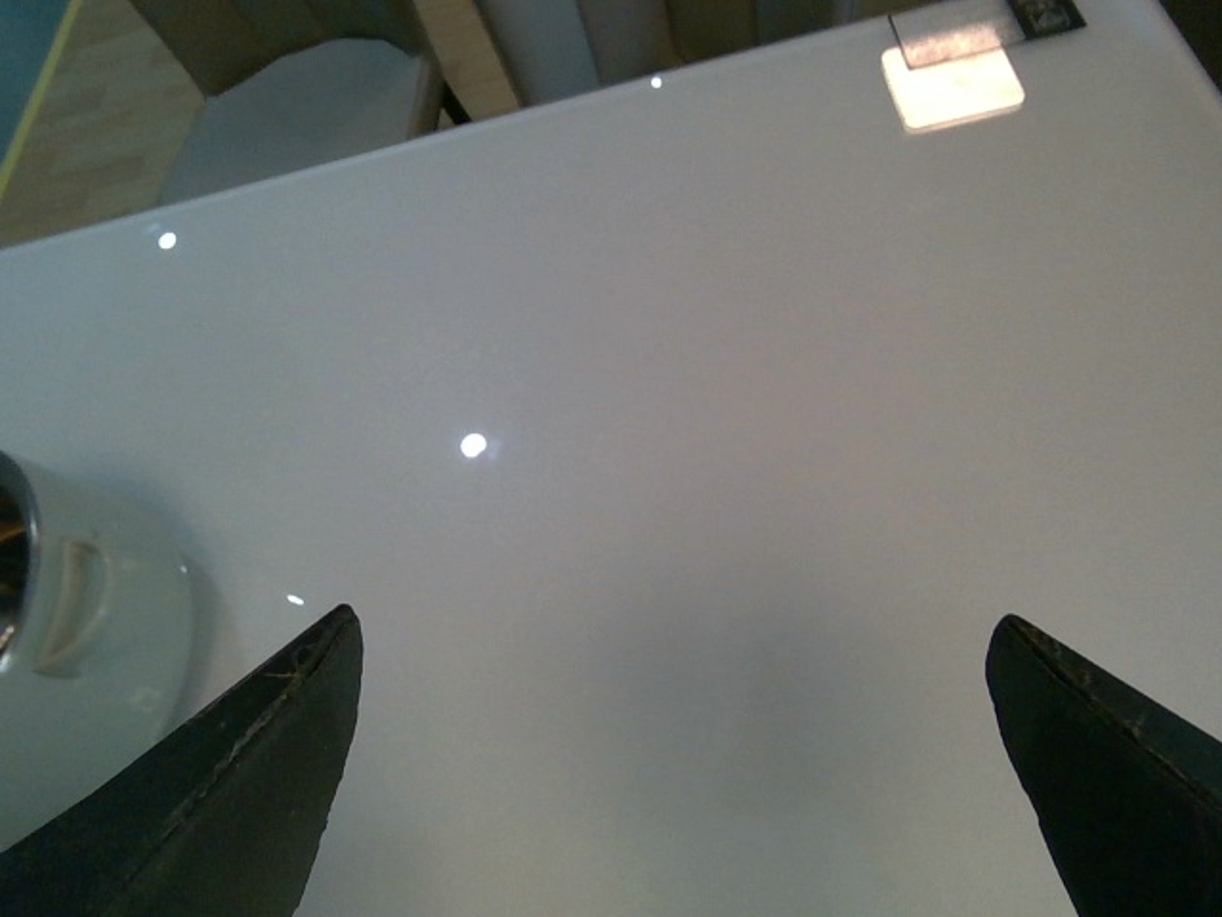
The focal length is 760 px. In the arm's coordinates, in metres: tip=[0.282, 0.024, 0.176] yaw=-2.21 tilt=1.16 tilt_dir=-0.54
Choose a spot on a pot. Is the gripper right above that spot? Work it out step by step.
Pot: at (77, 612)
Where the gripper would land: (774, 907)
Offset right in the image ≈ -0.356 m
Offset up in the image ≈ 0.133 m
Image right, in the arm's axes = (cos(yaw), sin(yaw)) = (cos(-2.21), sin(-2.21)) = (-0.597, -0.803)
Image up, in the arm's axes = (-sin(yaw), cos(yaw)) = (0.803, -0.597)
Move = offset right * image right + offset up * image up = -0.356 * (-0.597, -0.803) + 0.133 * (0.803, -0.597) = (0.319, 0.206) m
Goal = tip + move = (0.282, 0.024) + (0.319, 0.206) = (0.601, 0.230) m
Distance to move = sqrt(0.319^2 + 0.206^2) = 0.380 m
Lined up (within 0.02 m)? 0.380 >= 0.02, so no
